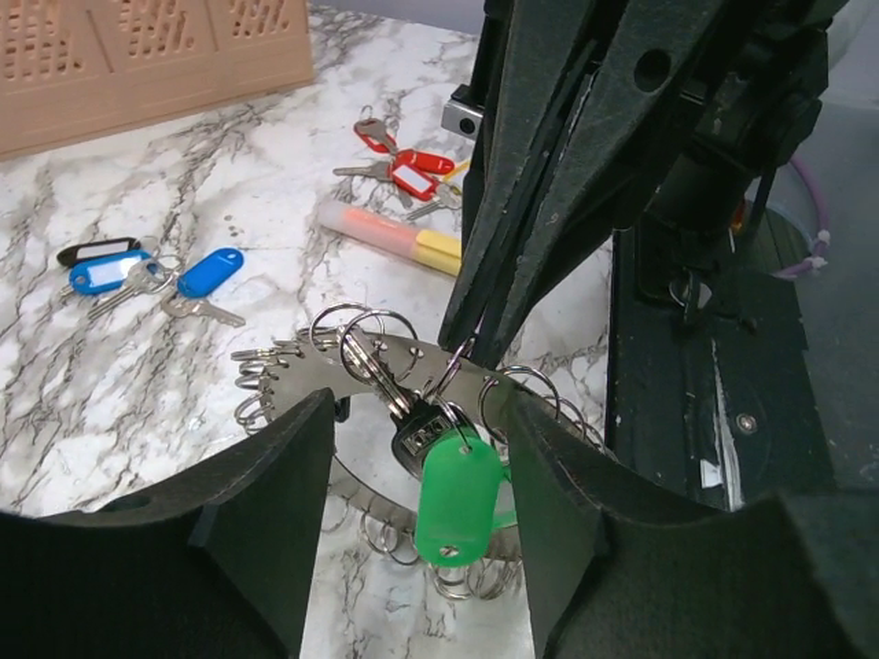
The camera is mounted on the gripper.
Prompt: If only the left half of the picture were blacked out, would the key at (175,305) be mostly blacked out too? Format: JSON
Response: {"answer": "yes"}

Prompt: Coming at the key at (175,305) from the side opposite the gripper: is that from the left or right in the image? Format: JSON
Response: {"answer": "left"}

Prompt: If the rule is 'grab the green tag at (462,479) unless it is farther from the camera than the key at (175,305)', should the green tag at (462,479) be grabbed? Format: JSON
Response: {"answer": "yes"}

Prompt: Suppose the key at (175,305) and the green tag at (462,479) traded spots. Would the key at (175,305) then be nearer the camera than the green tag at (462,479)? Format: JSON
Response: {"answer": "yes"}

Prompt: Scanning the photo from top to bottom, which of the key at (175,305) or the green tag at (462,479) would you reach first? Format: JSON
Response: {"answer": "the key"}

